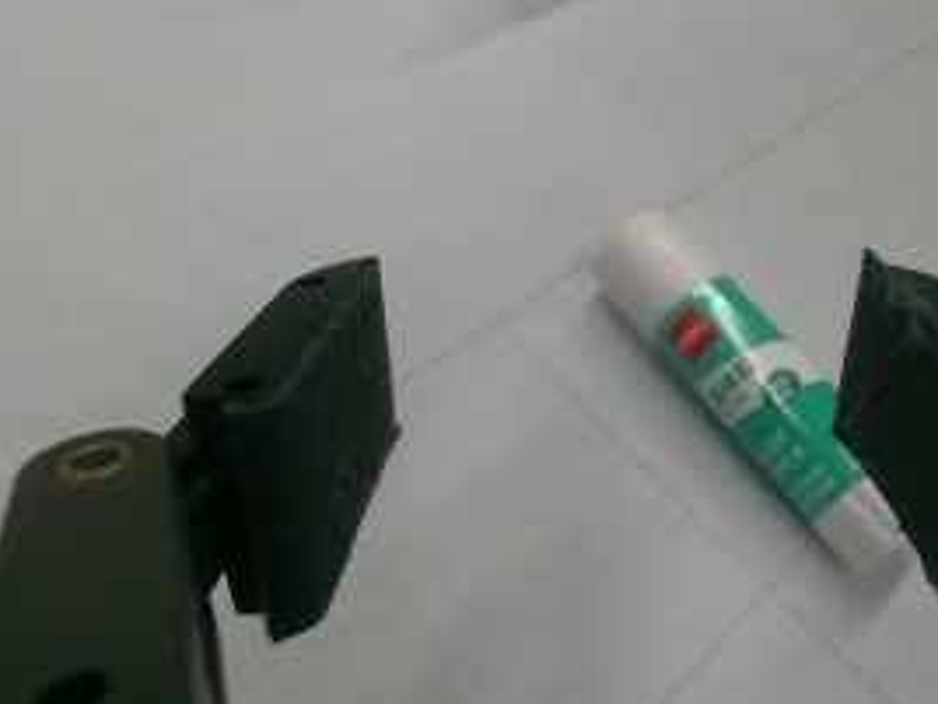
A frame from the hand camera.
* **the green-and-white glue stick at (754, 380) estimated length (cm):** 9.4
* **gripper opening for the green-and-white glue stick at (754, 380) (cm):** 2.3
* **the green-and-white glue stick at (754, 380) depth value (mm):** 167
